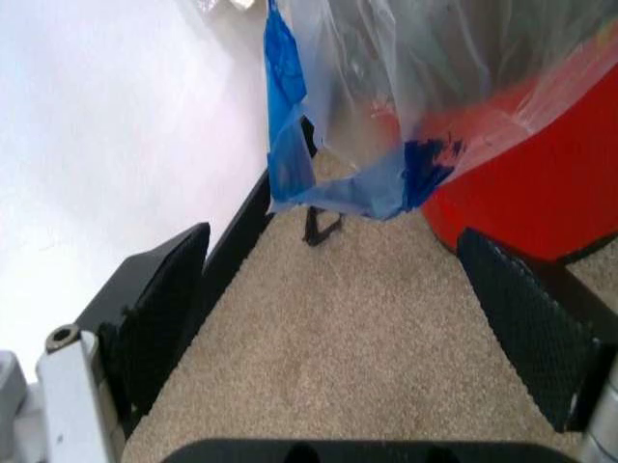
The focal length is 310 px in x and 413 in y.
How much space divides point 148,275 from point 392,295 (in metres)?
0.27

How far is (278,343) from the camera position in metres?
0.38

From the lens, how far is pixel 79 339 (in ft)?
0.24

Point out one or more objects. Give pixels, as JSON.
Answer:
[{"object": "blue handle", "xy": [290, 145]}]

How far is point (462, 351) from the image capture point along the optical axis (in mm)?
267

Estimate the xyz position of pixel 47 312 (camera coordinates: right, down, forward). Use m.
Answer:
(-0.313, 0.069, 0.374)

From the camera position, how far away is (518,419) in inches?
9.01

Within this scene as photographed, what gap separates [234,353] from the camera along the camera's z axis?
410 mm

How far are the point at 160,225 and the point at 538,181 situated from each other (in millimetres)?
403

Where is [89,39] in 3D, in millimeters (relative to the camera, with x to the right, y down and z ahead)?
(-229, -154, 325)

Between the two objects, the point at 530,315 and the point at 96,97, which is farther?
the point at 96,97

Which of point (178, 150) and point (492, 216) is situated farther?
point (178, 150)

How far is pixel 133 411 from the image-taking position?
0.08 meters

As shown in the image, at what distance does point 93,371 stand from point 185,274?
0.04m

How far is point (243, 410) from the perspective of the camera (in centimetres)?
36.2

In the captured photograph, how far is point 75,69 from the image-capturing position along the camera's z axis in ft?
1.07

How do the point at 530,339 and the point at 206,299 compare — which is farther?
the point at 206,299

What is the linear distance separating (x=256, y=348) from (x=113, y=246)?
0.668 feet
